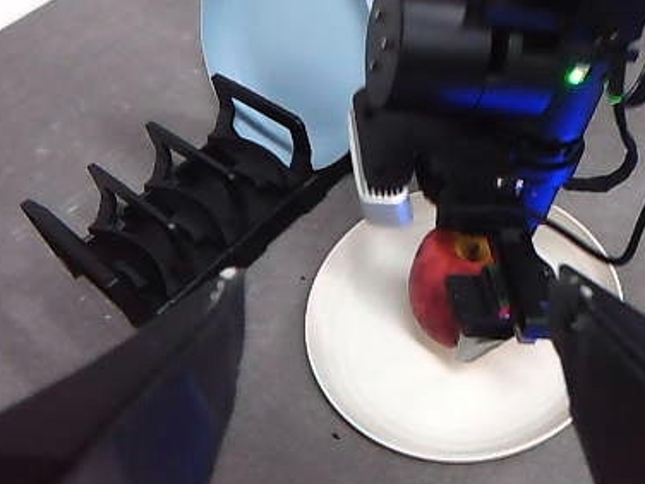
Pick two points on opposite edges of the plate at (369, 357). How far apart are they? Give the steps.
Physical size ≈ 17.9 cm
Edges: (333, 248), (509, 454)
Apparent size = √((509 - 333)² + (454 - 248)²) = 271 px
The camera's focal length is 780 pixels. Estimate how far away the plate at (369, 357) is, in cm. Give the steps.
Depth = focal length · physical size / apparent size = 780 · 17.9 / 271 = 51.5 cm
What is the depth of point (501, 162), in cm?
38.4
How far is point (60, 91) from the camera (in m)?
0.76
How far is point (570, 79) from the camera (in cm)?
35.0
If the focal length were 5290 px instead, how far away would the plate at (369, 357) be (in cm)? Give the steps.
Depth = focal length · physical size / apparent size = 5290 · 17.9 / 271 = 349.4 cm
